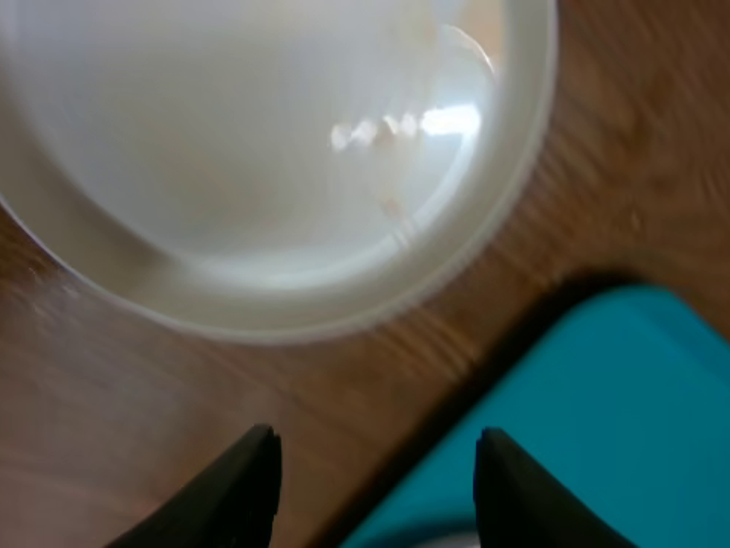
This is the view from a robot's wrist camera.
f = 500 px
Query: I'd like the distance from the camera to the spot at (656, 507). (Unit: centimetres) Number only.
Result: 31.7
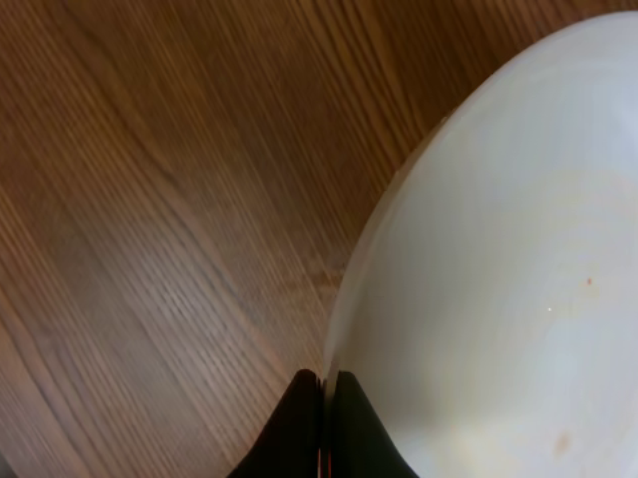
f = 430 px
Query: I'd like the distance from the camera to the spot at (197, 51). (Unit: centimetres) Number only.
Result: 28.0
